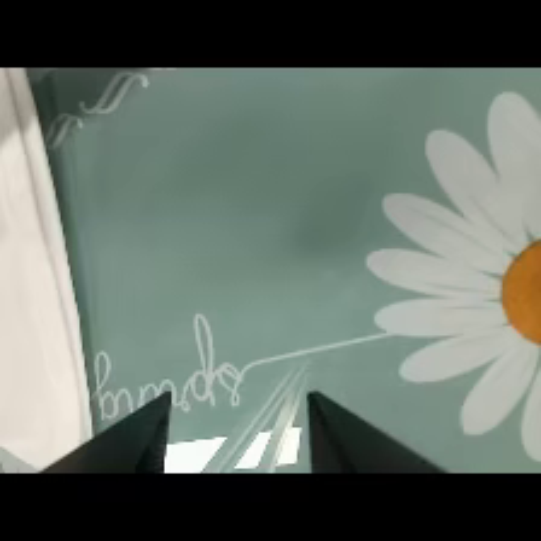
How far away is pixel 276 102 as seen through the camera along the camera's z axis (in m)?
0.188

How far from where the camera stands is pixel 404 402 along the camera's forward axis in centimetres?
21.9

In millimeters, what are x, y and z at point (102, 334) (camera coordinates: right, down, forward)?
(-67, 17, 281)

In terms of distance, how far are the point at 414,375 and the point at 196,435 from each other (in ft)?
0.396

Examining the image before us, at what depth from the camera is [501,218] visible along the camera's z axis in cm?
17.3

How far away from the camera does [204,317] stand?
0.245 meters

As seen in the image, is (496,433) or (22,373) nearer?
(496,433)

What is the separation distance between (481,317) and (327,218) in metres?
0.063

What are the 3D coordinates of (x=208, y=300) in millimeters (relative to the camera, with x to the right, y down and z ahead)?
(-11, 0, 240)

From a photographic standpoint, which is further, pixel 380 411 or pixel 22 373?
pixel 22 373

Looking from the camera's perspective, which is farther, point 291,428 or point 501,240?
point 291,428

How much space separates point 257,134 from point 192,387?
128 millimetres

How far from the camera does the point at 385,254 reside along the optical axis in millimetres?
195

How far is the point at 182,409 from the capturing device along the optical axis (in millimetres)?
279

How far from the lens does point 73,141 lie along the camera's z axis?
23.4cm

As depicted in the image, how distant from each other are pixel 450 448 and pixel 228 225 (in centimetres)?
12.4

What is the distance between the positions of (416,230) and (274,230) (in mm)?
52

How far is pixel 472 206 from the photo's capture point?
0.175 m

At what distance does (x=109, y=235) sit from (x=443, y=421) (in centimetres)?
16.0

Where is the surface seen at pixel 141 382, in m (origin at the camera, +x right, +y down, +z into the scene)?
(-0.048, 0.042, 0.284)

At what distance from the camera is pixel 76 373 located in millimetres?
302
